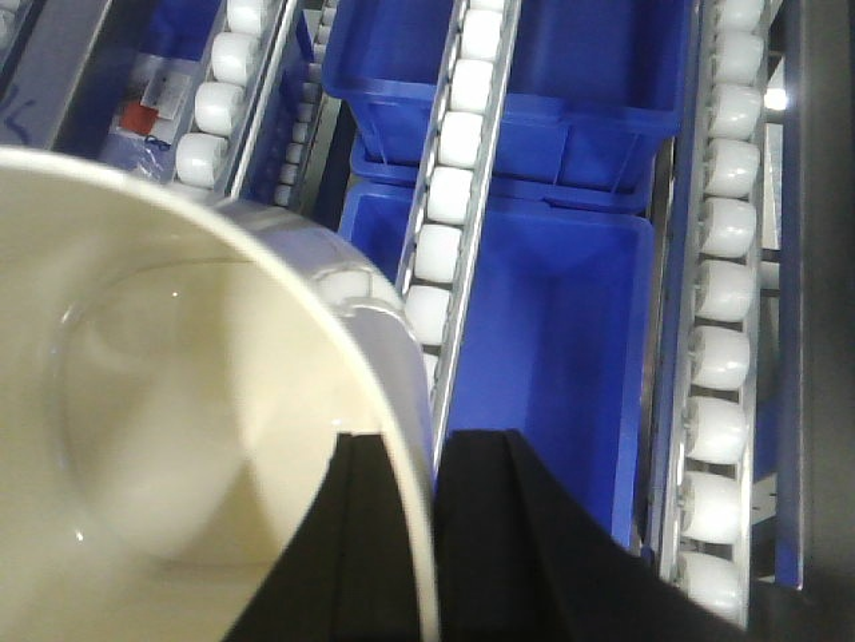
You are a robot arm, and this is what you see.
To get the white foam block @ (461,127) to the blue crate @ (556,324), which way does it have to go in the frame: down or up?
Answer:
Down.
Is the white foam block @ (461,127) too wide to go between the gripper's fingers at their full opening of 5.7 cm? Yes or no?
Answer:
No.
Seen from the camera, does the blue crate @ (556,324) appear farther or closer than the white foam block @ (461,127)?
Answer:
Farther.
